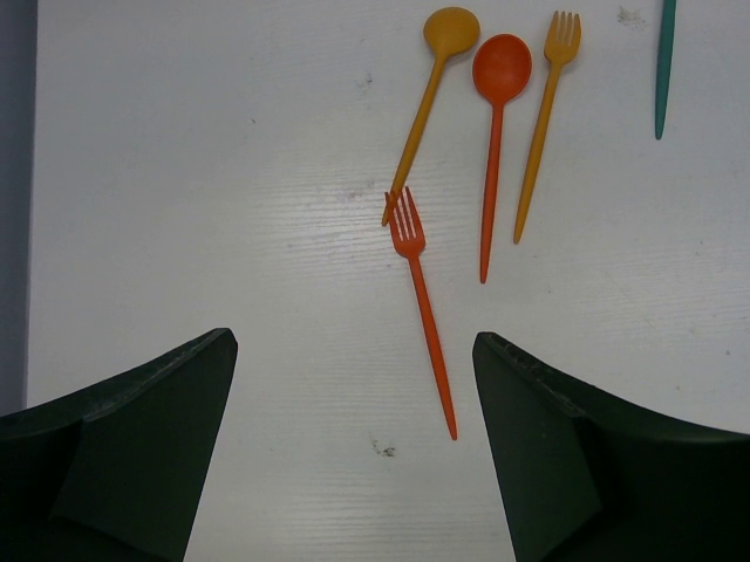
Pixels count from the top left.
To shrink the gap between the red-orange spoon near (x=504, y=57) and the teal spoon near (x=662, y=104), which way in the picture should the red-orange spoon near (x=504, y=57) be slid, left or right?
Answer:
Right
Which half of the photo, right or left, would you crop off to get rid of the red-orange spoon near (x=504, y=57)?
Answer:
Right
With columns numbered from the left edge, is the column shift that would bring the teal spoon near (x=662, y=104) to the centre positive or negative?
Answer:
Negative
